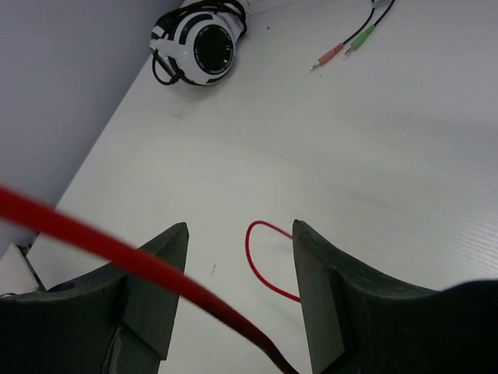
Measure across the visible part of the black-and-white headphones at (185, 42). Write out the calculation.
Real size ≈ 12.9 cm
Endpoints: (150, 42), (235, 42)
Apparent size = 235 − 150 = 85 px
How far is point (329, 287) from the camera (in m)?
0.081
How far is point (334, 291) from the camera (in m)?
0.077
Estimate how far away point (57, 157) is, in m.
0.644
